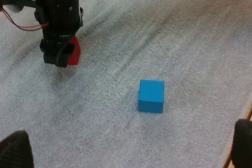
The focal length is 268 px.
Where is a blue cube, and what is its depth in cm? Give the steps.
Pixel: (151, 95)
Opposite edges: (150, 112), (152, 80)
Span in pixels = √((152 - 150)² + (112 - 80)²) = 32 px
Real span ≈ 5.4 cm
Distance from the camera = focal length · real span / span in pixels = 268 · 5.4 / 32 = 45.2 cm
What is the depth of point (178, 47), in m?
0.516
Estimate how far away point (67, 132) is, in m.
0.447
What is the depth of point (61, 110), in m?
0.471
